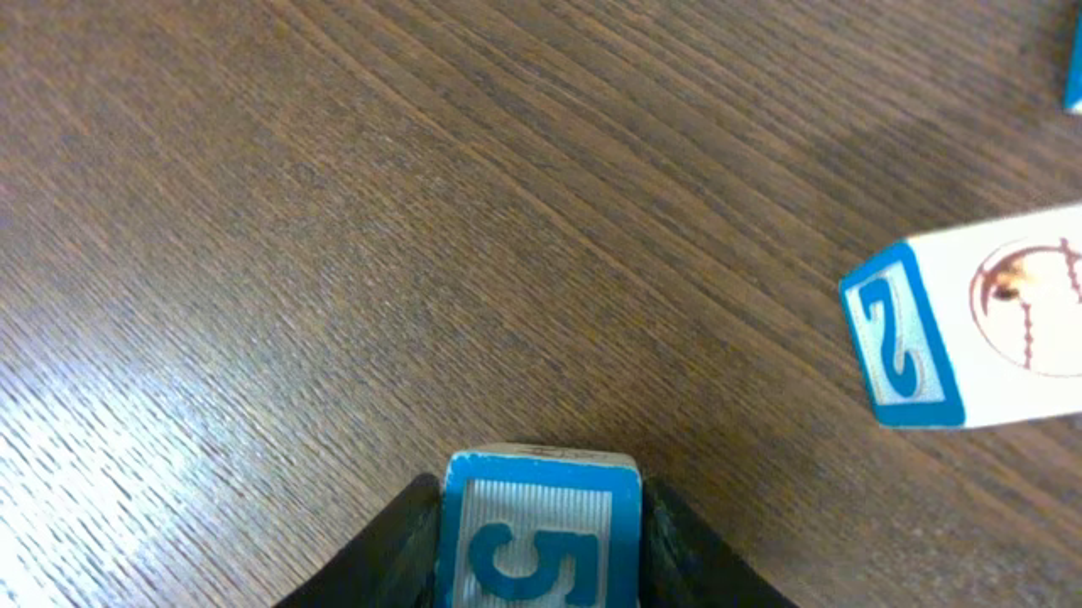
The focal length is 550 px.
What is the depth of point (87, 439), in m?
0.131
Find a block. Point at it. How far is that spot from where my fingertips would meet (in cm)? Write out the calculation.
Where the fingertips would meet: at (535, 503), depth ≈ 9.5 cm
Block: at (543, 504), depth ≈ 8.2 cm
Ahead = object depth - fingertip depth = 8.2 - 9.5 = -1.3 cm
Right of the fingertips ≈ 0.1 cm
Down from the fingertips ≈ -0.4 cm
Distance = √(ahead² + right² + down²) = √((-1.3)² + 0.1² + (-0.4)²) = 1.4 cm
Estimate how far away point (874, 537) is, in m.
0.102
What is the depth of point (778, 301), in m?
0.114
